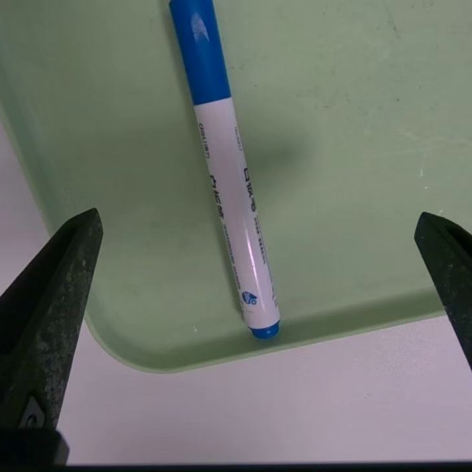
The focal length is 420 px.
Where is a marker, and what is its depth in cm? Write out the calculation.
Location: (236, 202)
Endpoints: (209, 171), (245, 163)
Size in the image = sqrt((245 - 209)^2 + (171 - 163)^2) = 37 px
Actual size: about 1.5 cm
Depth = focal length * actual size / size in the image = 420 * 1.5 / 37 = 17.0 cm
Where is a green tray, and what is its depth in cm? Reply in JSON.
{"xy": [450, 109], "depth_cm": 17.3}
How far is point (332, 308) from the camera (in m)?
0.20
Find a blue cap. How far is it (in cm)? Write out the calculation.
Location: (208, 77)
Endpoints: (181, 53), (220, 43)
Size in the image = sqrt((220 - 181)^2 + (53 - 43)^2) = 40 px
Actual size: about 1.5 cm
Depth = focal length * actual size / size in the image = 420 * 1.5 / 40 = 15.8 cm
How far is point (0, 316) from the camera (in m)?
0.08
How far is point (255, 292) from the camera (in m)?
0.18
